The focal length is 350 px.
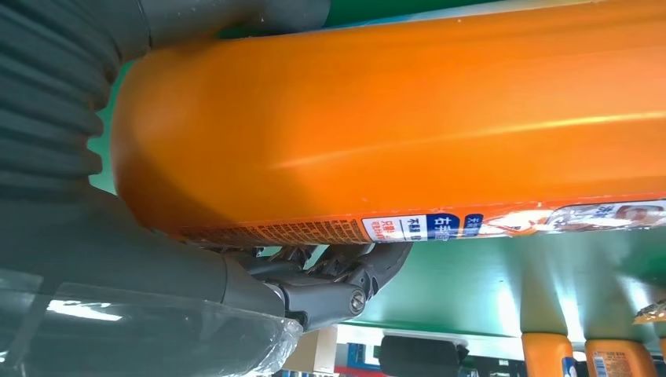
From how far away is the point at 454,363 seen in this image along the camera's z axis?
0.940 metres

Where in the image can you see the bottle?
[409,126]

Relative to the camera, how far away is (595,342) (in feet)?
1.861

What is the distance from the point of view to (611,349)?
552mm

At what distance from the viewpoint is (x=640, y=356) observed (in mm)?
540
